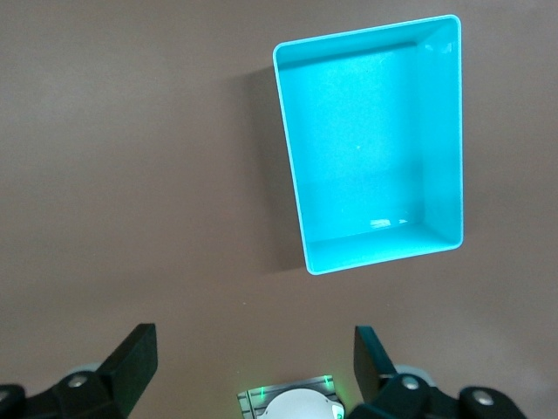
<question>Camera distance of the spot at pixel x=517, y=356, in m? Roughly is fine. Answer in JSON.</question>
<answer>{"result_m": 0.68}</answer>
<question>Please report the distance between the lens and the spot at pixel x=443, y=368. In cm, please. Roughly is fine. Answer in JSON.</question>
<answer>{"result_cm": 68}</answer>
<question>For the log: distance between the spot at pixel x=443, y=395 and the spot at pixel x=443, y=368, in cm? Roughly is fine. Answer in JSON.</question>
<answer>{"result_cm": 69}</answer>
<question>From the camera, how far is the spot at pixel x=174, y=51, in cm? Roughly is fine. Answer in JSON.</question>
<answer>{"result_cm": 50}</answer>
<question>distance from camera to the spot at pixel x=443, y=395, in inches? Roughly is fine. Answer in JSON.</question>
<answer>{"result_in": 4}</answer>
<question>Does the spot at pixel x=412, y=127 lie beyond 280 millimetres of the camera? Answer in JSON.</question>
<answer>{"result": true}</answer>
